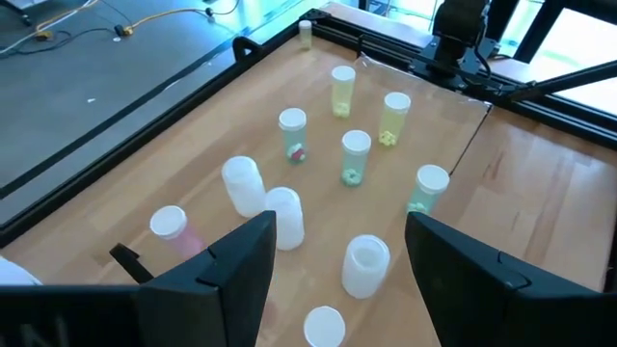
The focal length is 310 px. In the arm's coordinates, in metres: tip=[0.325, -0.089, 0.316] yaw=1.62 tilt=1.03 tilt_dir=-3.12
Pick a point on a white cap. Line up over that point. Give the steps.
White cap: pixel (324, 323)
Going straight down, the gripper lands at: (318, 319)
Offset right in the picture ≈ 0.004 m
Offset up in the picture ≈ -0.001 m
Picture right, in the arm's axes = (cos(yaw), sin(yaw)) = (cos(1.62), sin(1.62)) = (-0.049, 0.999)
Picture up, in the arm's axes = (-sin(yaw), cos(yaw)) = (-0.999, -0.049)
Move = offset right × picture right + offset up × picture up = 0.004 × (-0.049, 0.999) + (-0.001) × (-0.999, -0.049) = (0.001, 0.004) m
Target = tip + move = (0.325, -0.089) + (0.001, 0.004) = (0.326, -0.085) m
Distance to move = √(0.001² + 0.004²) = 0.004 m
Lined up before the move (within 0.02 m)? 0.004 < 0.02, so yes
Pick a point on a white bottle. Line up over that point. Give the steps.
White bottle: pixel (243, 179)
Going straight down, the gripper lands at: (318, 319)
Offset right in the picture ≈ -0.064 m
Offset up in the picture ≈ 0.113 m
Picture right, in the arm's axes = (cos(yaw), sin(yaw)) = (cos(1.62), sin(1.62)) = (-0.049, 0.999)
Picture up, in the arm's axes = (-sin(yaw), cos(yaw)) = (-0.999, -0.049)
Move = offset right × picture right + offset up × picture up = -0.064 × (-0.049, 0.999) + 0.113 × (-0.999, -0.049) = (-0.110, -0.069) m
Target = tip + move = (0.325, -0.089) + (-0.110, -0.069) = (0.215, -0.158) m
Distance to move = √((-0.110)² + (-0.069)²) = 0.130 m
Lined up before the move (within 0.02 m)? 0.130 ≥ 0.02, so no
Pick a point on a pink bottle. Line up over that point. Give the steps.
Pink bottle: pixel (170, 226)
Going straight down, the gripper lands at: (318, 319)
Offset right in the picture ≈ -0.115 m
Offset up in the picture ≈ 0.067 m
Picture right, in the arm's axes = (cos(yaw), sin(yaw)) = (cos(1.62), sin(1.62)) = (-0.049, 0.999)
Picture up, in the arm's axes = (-sin(yaw), cos(yaw)) = (-0.999, -0.049)
Move = offset right × picture right + offset up × picture up = -0.115 × (-0.049, 0.999) + 0.067 × (-0.999, -0.049) = (-0.061, -0.118) m
Target = tip + move = (0.325, -0.089) + (-0.061, -0.118) = (0.264, -0.207) m
Distance to move = √((-0.061)² + (-0.118)²) = 0.133 m
Lined up before the move (within 0.02 m)? 0.133 ≥ 0.02, so no
